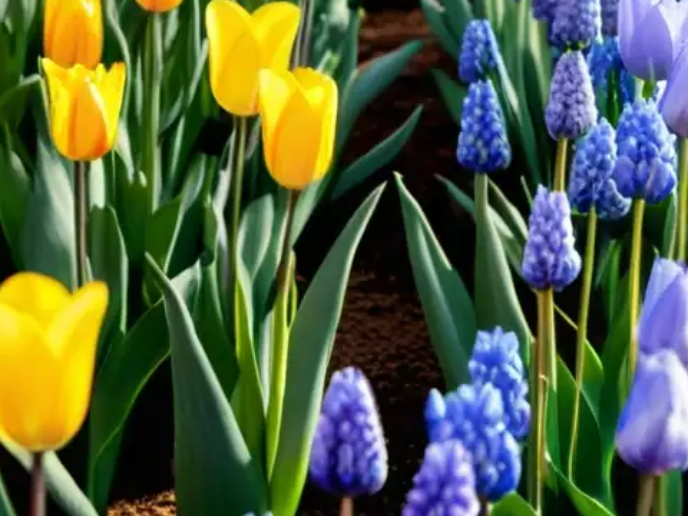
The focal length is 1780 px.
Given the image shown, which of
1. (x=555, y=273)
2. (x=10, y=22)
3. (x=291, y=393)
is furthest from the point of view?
(x=10, y=22)

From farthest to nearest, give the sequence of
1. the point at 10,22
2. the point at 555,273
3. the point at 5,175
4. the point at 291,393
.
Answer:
the point at 10,22 > the point at 5,175 > the point at 291,393 > the point at 555,273

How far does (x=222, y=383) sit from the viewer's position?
7.29 feet

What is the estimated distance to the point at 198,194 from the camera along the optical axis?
2.75 meters

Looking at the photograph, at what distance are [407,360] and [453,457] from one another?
172 centimetres

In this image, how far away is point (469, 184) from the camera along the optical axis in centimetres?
358

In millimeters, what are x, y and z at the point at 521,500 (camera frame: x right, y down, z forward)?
(161, 221, 1623)

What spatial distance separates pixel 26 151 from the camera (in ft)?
9.73

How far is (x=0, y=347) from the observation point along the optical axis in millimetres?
1225

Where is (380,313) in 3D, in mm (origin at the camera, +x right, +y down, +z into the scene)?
(66, 100, 3235)

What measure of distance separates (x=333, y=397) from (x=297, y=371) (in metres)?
0.76

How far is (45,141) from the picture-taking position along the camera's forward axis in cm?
262

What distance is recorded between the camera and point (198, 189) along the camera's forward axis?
271 cm

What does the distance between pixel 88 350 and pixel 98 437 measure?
38.2 inches

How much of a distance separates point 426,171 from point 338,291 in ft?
5.53

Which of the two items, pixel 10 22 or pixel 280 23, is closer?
pixel 280 23

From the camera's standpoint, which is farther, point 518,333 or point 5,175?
point 5,175

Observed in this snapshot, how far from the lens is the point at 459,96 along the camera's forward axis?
3537 mm

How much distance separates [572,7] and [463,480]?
1474mm

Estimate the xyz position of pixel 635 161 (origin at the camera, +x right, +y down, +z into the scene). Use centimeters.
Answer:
(31, -10, 189)

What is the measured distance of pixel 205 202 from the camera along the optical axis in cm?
262

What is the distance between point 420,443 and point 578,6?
70 centimetres

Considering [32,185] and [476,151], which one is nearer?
[476,151]
